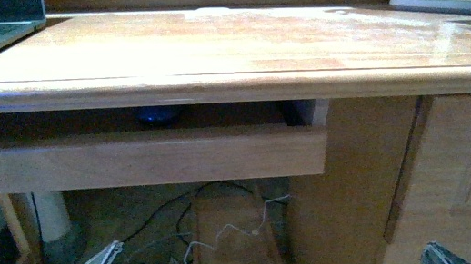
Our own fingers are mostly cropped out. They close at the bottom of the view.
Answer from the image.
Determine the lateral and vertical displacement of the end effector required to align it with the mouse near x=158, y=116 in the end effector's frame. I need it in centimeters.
left by 8.9 cm, down by 5.6 cm
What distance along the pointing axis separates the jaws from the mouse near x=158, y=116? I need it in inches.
10.0 in
